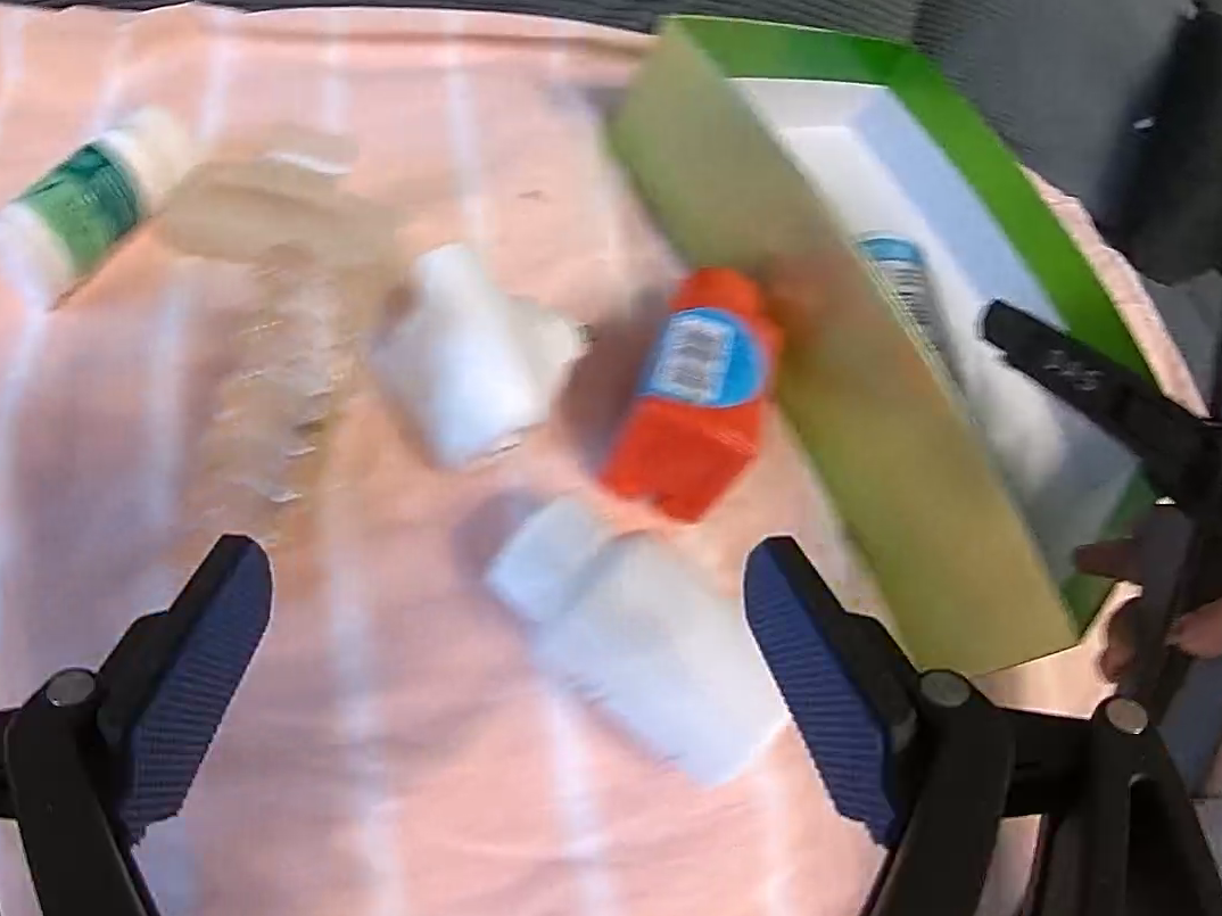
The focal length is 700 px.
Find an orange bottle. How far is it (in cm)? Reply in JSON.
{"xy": [686, 439], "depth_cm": 18.1}
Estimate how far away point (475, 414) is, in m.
0.182
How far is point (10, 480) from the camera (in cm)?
16.3
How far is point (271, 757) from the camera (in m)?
0.146
